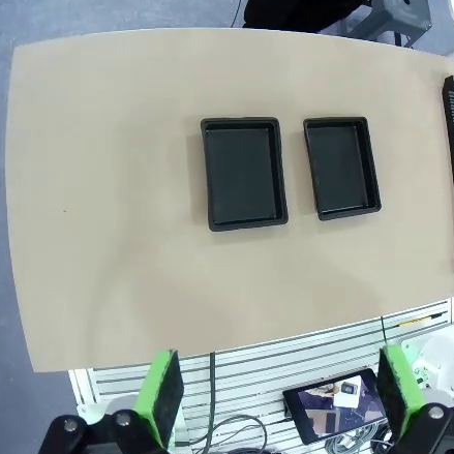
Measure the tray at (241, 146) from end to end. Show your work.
True size ≈ 19.0 cm
Opposite edges: (240, 118), (248, 228)
Size in pixels = √((248 - 240)² + (228 - 118)²) = 110 px
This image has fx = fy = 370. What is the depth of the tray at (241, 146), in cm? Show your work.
Distance from the camera = focal length × true size / size in pixels = 370 × 19.0 / 110 = 63.9 cm
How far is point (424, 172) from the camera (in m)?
0.780
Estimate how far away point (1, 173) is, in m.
1.184
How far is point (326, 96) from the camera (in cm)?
69.5
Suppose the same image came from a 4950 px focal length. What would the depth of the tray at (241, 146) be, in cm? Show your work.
Distance from the camera = focal length × true size / size in pixels = 4950 × 19.0 / 110 = 855.0 cm
